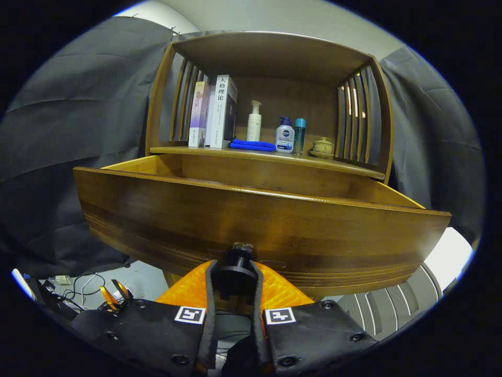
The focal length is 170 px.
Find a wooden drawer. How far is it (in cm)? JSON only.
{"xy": [260, 220], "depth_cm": 14.1}
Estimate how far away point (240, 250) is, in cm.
14.7
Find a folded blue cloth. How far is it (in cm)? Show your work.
Position in the image: (252, 145)
Endpoints: (229, 143), (275, 147)
Size in pixels = √((275 - 229)² + (147 - 143)²) = 46 px
Physical size ≈ 13.8 cm
Depth = focal length · physical size / size in pixels = 170 · 13.8 / 46 = 51.0 cm
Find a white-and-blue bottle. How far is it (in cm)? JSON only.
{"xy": [285, 135], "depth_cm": 50.7}
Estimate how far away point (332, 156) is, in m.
0.521
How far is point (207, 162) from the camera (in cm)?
44.6
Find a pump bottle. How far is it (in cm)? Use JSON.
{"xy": [254, 121], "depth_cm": 51.8}
